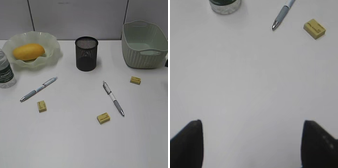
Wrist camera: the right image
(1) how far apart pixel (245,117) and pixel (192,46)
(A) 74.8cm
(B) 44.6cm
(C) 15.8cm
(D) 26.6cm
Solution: (C) 15.8cm
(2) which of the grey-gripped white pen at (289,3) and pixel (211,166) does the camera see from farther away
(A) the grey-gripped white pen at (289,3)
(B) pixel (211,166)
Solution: (A) the grey-gripped white pen at (289,3)
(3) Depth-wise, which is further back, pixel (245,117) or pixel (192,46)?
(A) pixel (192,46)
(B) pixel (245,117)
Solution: (A) pixel (192,46)
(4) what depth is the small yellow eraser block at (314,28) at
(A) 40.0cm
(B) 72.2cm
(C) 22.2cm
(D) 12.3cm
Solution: (A) 40.0cm
